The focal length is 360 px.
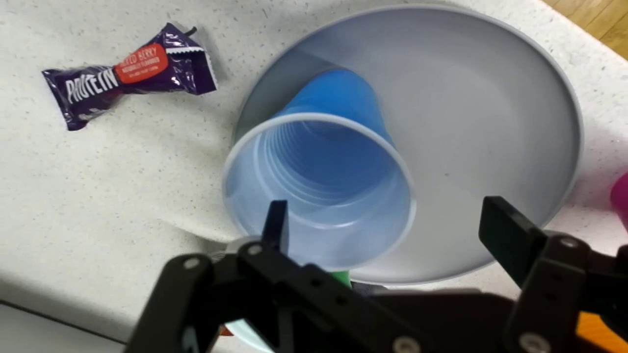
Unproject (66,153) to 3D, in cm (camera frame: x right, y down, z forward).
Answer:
(-23.0, -1.8, 32.9)

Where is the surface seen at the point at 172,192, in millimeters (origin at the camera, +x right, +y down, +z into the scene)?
(-139, 20, 344)

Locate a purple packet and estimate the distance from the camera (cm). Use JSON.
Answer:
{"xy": [98, 85], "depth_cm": 24.4}

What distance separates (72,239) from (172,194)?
15.7cm

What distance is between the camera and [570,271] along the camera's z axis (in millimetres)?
89

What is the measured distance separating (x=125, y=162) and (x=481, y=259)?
339 mm

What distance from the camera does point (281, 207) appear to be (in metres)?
0.15

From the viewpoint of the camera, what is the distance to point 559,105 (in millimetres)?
242

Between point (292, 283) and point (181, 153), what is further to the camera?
point (181, 153)

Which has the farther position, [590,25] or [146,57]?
[590,25]

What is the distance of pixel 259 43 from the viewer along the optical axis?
249mm

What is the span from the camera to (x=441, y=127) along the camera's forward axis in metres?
0.27

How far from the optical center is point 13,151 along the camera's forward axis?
334 mm

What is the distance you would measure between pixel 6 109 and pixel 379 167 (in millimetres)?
320

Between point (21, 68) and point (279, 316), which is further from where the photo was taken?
point (21, 68)

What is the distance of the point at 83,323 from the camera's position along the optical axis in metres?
0.52

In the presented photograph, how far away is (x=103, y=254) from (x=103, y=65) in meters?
0.24

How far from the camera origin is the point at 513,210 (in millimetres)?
142
